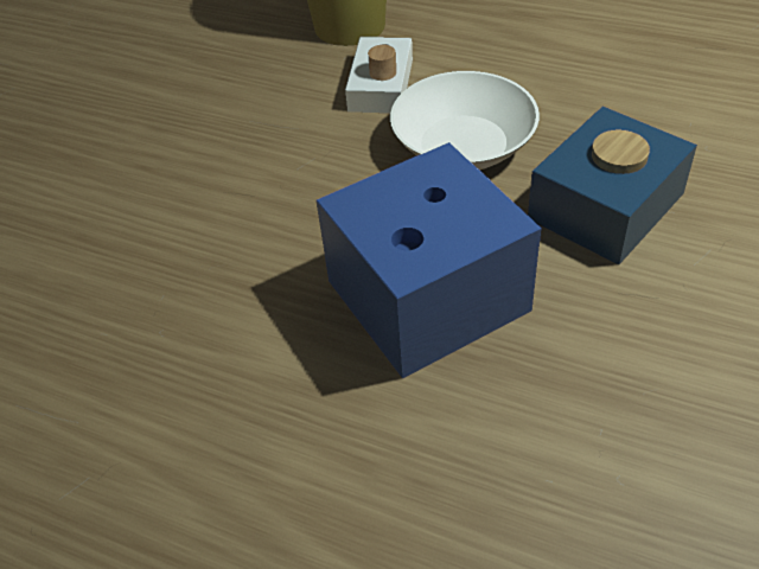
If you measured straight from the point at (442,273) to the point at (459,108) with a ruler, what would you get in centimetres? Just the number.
20.4
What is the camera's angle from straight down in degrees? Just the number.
42
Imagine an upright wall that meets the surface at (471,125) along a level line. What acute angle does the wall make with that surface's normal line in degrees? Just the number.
0
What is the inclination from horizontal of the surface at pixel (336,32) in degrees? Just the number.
84
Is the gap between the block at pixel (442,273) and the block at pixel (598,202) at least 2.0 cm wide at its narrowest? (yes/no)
yes
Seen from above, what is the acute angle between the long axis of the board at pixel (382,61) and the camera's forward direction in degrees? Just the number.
12
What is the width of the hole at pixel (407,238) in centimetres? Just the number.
1.5
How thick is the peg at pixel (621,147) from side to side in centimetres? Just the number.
3.0
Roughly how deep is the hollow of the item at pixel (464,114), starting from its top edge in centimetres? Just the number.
2.2
